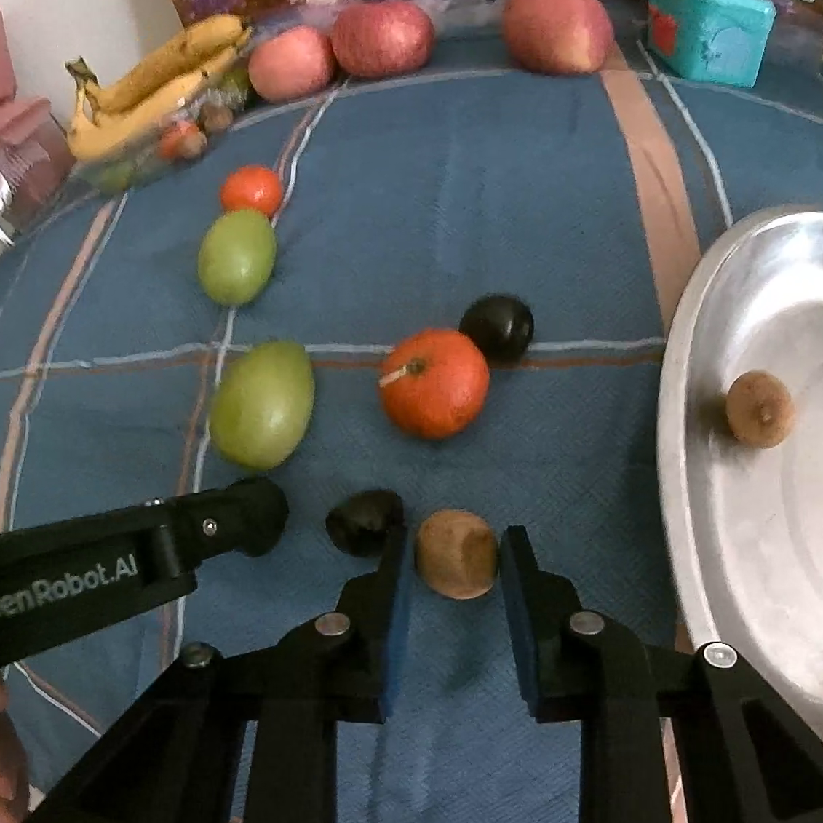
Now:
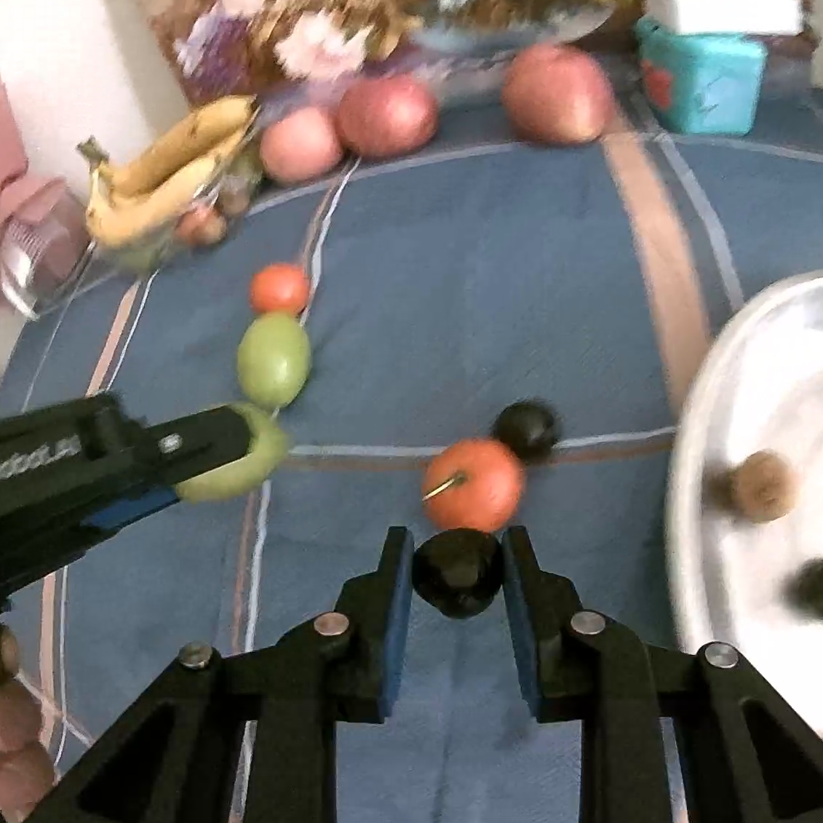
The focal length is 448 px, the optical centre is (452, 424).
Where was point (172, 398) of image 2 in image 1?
[131, 305]
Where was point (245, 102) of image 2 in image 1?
[238, 20]
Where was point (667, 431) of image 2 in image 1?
[652, 342]
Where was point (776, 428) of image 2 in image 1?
[772, 353]
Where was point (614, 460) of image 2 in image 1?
[593, 368]
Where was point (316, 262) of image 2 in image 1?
[293, 168]
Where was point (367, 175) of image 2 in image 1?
[355, 92]
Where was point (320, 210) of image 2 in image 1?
[303, 122]
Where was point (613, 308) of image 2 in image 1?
[599, 219]
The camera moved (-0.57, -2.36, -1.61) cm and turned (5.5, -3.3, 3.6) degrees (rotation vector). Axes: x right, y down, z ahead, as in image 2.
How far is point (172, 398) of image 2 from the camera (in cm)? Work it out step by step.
In image 1: (131, 305)
Lens distortion: too large to triangulate
Estimated depth ≈ 25.6 cm
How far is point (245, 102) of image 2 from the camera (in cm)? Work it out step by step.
In image 1: (238, 20)
Lens distortion: too large to triangulate
Estimated depth ≈ 25.9 cm
